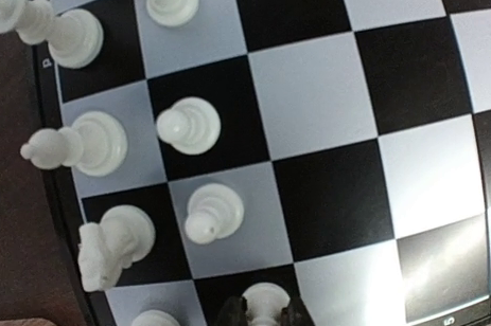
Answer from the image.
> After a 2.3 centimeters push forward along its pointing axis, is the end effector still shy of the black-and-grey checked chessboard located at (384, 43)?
yes
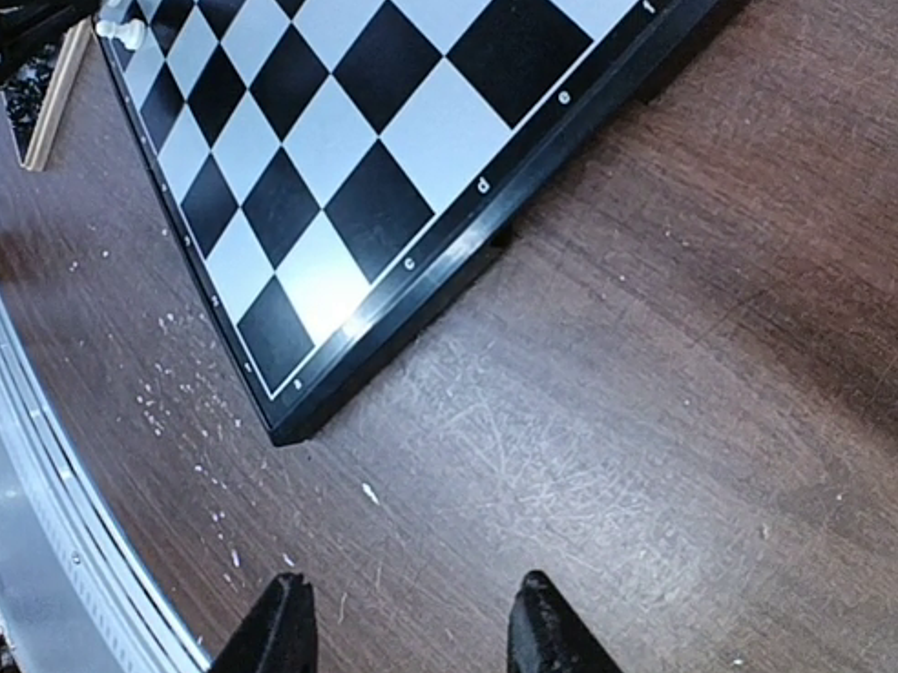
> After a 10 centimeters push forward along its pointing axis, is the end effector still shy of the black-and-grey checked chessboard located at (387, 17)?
yes
